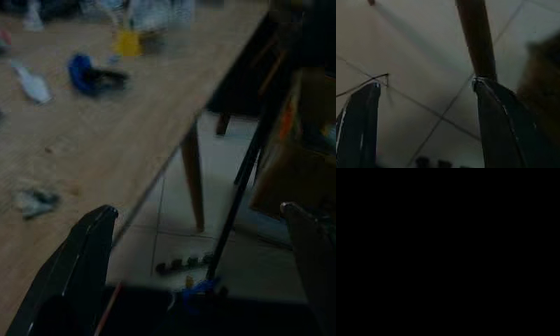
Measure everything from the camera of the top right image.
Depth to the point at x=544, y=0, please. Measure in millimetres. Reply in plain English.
The point at x=544, y=0 is at a depth of 1171 mm.
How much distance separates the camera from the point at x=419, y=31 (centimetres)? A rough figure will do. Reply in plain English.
The camera sees the point at x=419, y=31 at a depth of 107 cm.
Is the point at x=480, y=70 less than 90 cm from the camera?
yes
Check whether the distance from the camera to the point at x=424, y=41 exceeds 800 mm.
yes
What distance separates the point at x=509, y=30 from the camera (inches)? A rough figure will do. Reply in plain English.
The depth of the point at x=509, y=30 is 43 in.
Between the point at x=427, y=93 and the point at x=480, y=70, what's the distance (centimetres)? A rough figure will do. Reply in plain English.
The distance of the point at x=427, y=93 from the point at x=480, y=70 is about 32 cm.
